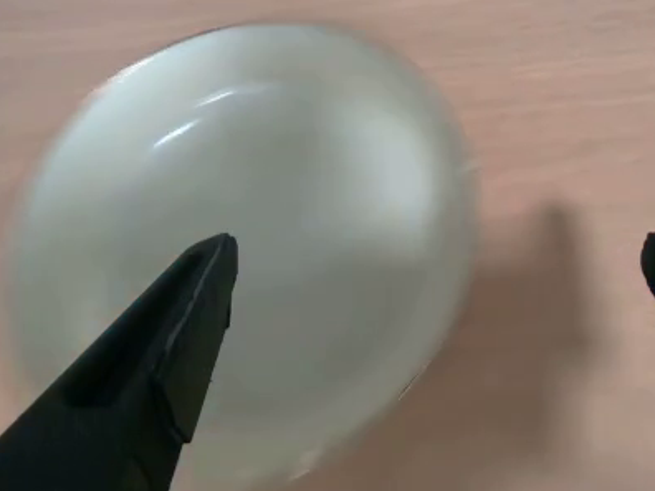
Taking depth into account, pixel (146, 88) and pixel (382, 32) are 10.1 cm apart.
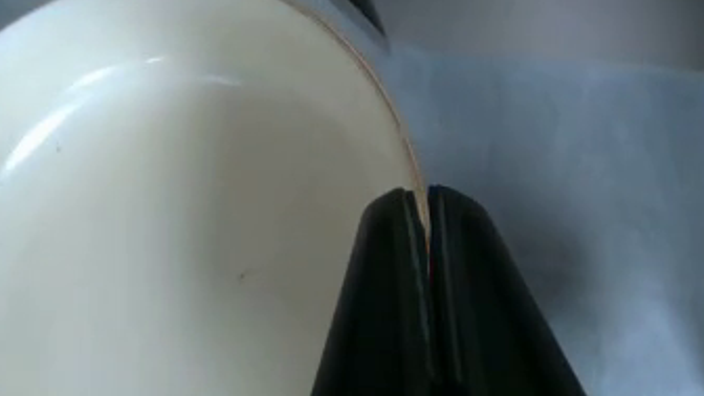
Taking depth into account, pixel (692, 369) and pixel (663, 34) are 39.0 cm apart.
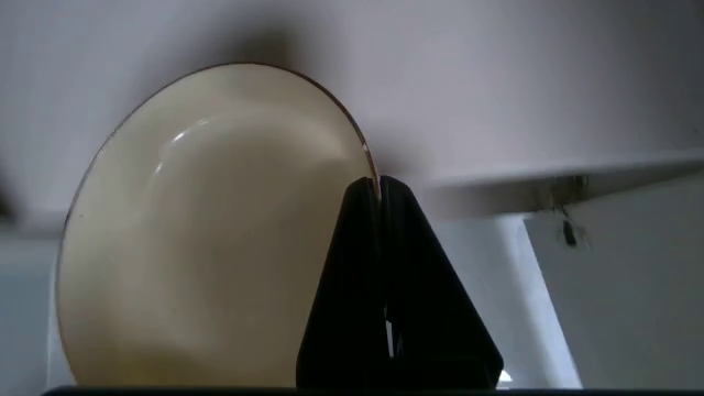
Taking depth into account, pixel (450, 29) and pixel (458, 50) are 1.4 cm apart.
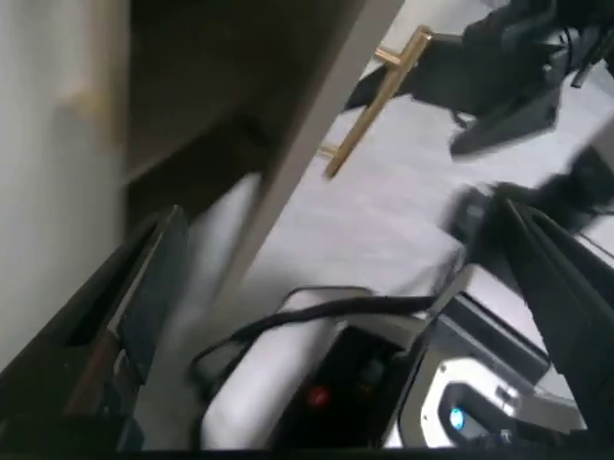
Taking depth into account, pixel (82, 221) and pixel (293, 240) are 59.2 cm apart.
